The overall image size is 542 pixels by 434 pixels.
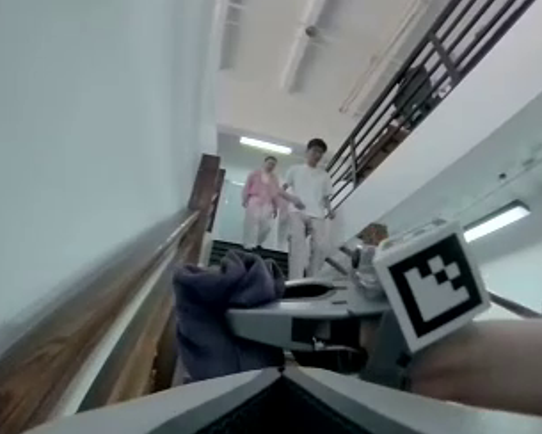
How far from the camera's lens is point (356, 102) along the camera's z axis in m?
4.814

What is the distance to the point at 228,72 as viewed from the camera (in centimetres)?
485.9

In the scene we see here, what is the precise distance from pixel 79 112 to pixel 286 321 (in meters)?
0.382

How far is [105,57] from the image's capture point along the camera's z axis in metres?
0.348

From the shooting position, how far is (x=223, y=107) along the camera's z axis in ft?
15.516

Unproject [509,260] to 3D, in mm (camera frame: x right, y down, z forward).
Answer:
(2004, 334, 1762)

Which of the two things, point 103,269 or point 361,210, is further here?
point 361,210

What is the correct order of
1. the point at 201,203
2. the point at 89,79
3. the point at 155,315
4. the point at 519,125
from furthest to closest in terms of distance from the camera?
the point at 201,203, the point at 519,125, the point at 155,315, the point at 89,79

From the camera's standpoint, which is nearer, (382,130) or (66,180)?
(66,180)

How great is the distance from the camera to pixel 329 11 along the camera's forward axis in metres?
3.659

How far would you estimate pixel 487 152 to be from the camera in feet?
3.808

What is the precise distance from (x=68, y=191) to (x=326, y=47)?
4964 millimetres

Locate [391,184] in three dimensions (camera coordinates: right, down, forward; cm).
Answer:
(85.0, -24.3, 178.7)

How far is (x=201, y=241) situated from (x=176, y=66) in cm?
110.1

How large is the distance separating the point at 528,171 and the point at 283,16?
13.516 feet

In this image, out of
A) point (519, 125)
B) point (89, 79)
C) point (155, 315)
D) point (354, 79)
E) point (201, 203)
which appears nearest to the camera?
point (89, 79)

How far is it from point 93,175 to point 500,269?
8.902 ft

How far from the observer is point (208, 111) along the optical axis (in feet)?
5.489

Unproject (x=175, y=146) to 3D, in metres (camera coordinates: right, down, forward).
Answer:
(-0.360, -0.266, 0.976)

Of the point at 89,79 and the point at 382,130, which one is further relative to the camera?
the point at 382,130

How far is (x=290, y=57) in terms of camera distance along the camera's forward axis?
4.395 meters

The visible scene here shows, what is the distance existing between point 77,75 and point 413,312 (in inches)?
17.86

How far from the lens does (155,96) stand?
63.0cm
